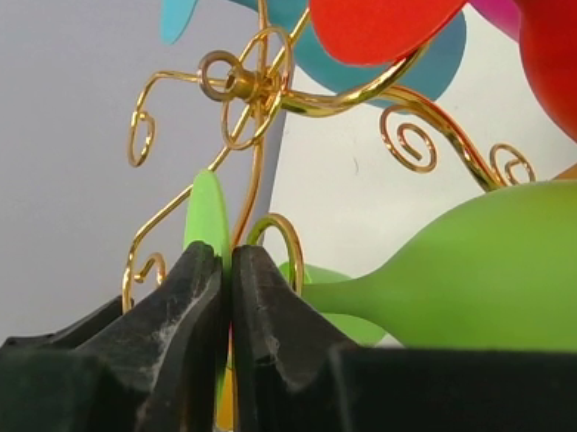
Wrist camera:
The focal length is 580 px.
Q1. From the camera, how far is pixel column 8, row 235 in centimetres? Format: JSON
A1. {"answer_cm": 73.1}

Q2. Which one is closer up, pixel column 492, row 72 or pixel column 59, row 348? Format: JSON
A2. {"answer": "pixel column 59, row 348"}

Q3. How far would I have to move to get from pixel column 59, row 348 to pixel column 492, row 72 in a straight line in centimetres? Format: JSON
A3. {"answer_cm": 46.1}

Q4. How far is pixel column 340, row 196 from where the picture was taken in centimetres? Format: JSON
A4. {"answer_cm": 74.2}

